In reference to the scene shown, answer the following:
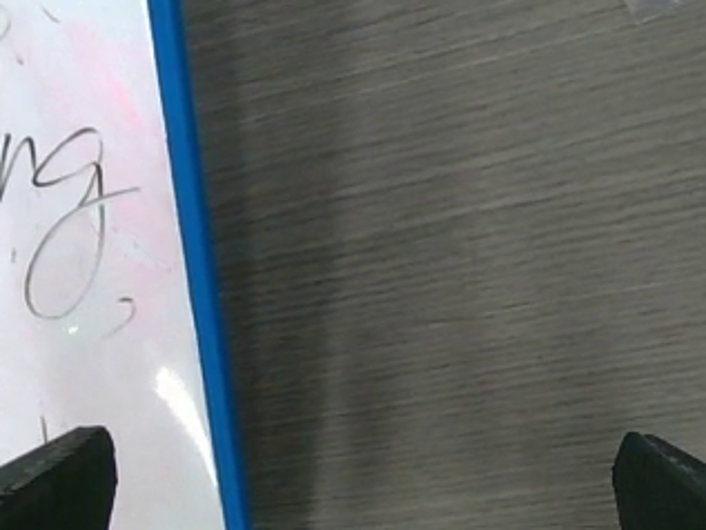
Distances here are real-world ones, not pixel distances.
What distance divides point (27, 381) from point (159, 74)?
8.9 centimetres

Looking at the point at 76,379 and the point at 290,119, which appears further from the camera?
the point at 290,119

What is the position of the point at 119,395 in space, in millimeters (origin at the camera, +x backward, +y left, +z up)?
(-216, 58, -33)

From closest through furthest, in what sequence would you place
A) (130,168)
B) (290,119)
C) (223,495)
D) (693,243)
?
(130,168)
(223,495)
(693,243)
(290,119)

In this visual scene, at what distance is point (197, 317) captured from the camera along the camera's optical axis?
203 millimetres

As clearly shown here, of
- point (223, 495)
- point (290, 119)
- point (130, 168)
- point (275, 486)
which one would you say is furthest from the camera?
point (290, 119)

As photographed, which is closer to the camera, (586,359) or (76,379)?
(76,379)

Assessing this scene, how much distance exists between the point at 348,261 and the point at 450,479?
0.242 feet

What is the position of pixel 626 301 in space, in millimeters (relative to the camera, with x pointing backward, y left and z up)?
(-245, -78, -11)

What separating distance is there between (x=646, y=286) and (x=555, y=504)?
0.067 meters

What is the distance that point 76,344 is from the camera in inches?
8.47

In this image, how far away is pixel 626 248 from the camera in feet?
0.812

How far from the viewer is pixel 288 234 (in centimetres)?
28.0

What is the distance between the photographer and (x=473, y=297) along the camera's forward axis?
25.9 cm

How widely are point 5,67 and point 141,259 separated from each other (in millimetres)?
51

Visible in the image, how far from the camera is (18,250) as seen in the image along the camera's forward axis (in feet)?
0.694

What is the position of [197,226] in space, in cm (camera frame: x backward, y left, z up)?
(-19.6, 3.5, 0.8)

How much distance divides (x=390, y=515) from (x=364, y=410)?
0.032 meters

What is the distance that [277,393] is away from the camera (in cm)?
27.2

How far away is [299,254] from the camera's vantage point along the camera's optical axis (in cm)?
27.8

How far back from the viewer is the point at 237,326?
0.919 feet

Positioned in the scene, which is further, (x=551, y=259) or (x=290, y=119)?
(x=290, y=119)

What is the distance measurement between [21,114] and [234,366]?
10.8 centimetres
